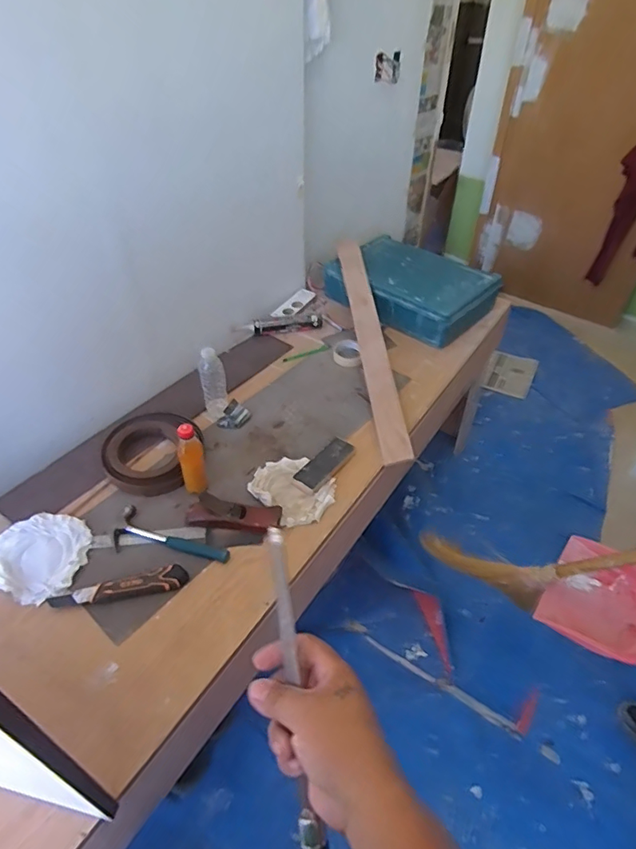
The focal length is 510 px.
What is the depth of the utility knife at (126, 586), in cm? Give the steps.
Edges: (51, 607), (187, 572)
True size across the view ≈ 25.4 cm
Apparent size = sqrt((187 - 51)^2 + (607 - 572)^2) = 140 px
Distance = focal length * true size / apparent size = 510 * 25.4 / 140 = 92.5 cm
